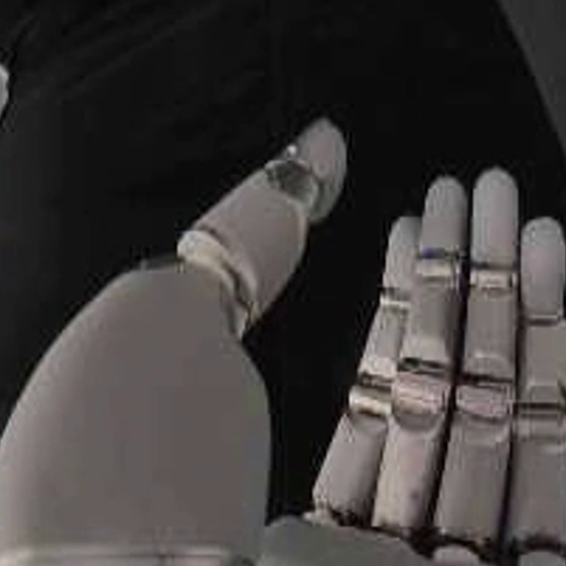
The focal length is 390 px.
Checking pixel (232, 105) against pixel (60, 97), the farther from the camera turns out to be pixel (60, 97).
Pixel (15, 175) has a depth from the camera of 113.6 cm.
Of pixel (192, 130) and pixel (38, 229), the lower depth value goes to pixel (192, 130).
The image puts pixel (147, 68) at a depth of 99.0 cm.
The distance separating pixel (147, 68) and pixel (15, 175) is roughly 59.3 cm.
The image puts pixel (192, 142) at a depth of 82.4 cm.
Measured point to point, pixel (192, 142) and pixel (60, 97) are 70.7 cm apart.
